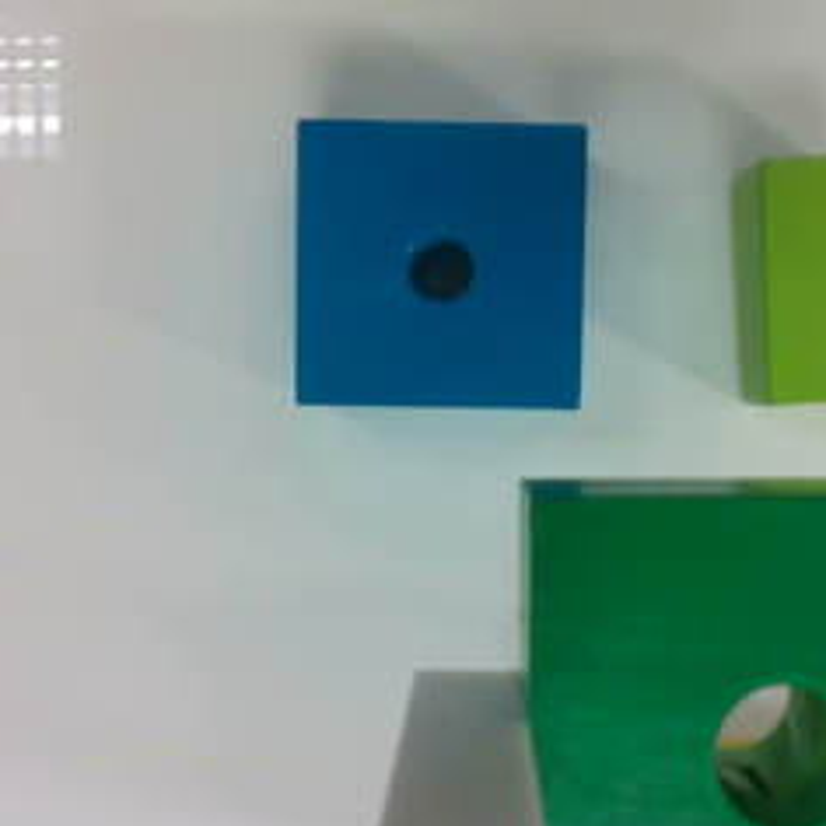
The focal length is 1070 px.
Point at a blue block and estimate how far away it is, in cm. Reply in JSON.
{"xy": [446, 229], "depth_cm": 26.0}
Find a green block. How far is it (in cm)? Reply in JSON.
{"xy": [806, 211], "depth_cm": 26.1}
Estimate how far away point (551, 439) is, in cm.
29.1
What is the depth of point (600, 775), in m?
0.117
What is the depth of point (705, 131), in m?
0.287
